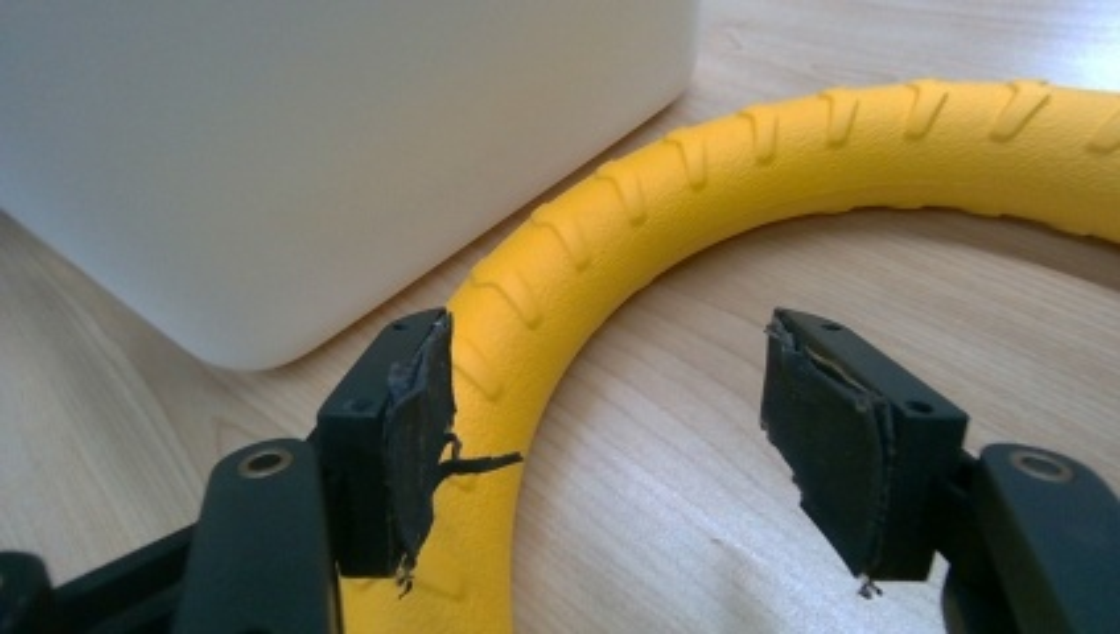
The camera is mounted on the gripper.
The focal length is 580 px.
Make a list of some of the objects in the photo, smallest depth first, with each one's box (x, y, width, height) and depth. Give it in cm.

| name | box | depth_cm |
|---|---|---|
| white plastic box | [0, 0, 697, 367] | 15.3 |
| yellow steering wheel cover | [343, 79, 777, 555] | 16.6 |

